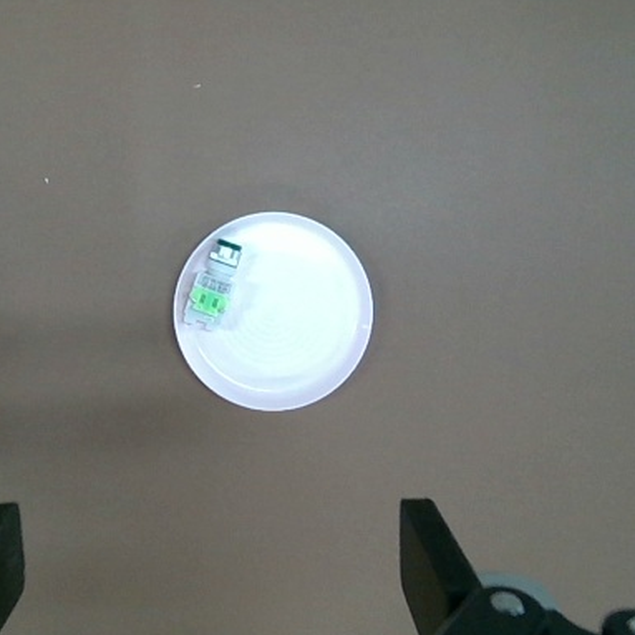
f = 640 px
> Say how far the tool tip is from the pink plate at pixel (300, 335).
about 44.9 centimetres
